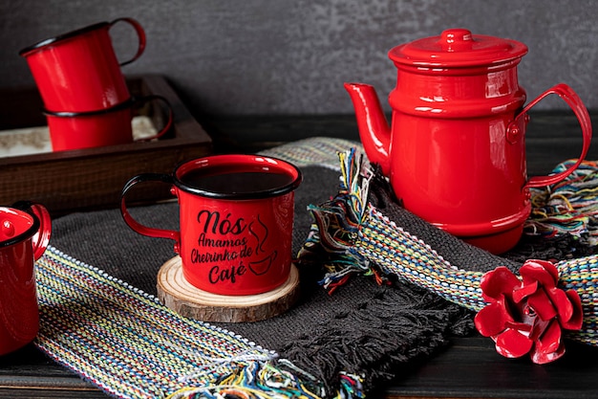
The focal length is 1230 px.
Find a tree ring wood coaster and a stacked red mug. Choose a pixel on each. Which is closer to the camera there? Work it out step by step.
Tree ring wood coaster: at (222, 303), depth ≈ 84.8 cm
Stacked red mug: at (86, 88), depth ≈ 113.0 cm
Depths: 84.8 < 113.0
Closer: tree ring wood coaster
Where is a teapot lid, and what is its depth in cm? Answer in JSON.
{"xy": [458, 51], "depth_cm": 86.9}
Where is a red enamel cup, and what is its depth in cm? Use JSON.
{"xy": [229, 220], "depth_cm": 83.5}
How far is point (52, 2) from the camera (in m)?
1.486
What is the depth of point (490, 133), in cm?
88.6
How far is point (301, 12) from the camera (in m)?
1.505
